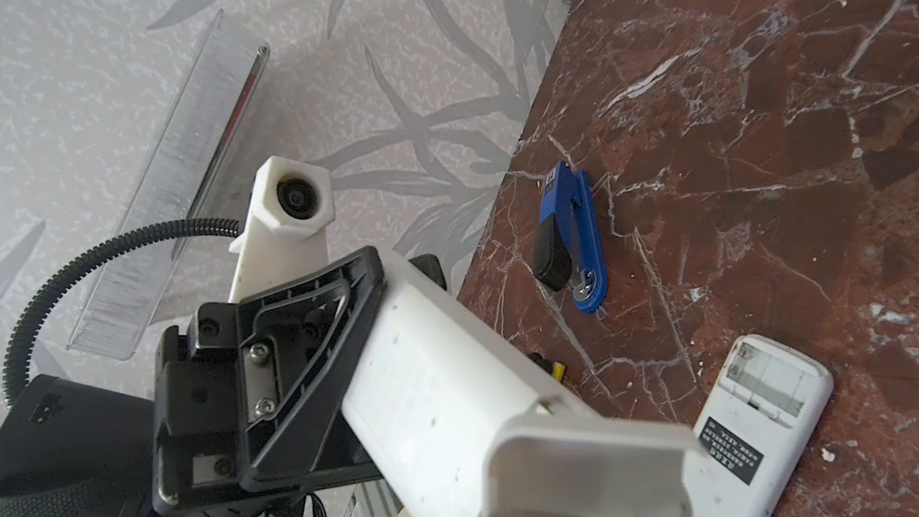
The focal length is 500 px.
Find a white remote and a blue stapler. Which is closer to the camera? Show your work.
White remote: pixel (772, 391), depth ≈ 27.0 cm
Blue stapler: pixel (565, 246), depth ≈ 42.8 cm
Depths: 27.0 < 42.8
Answer: white remote
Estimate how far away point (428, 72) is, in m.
0.702
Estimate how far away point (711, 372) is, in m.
0.321
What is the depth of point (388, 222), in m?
0.714
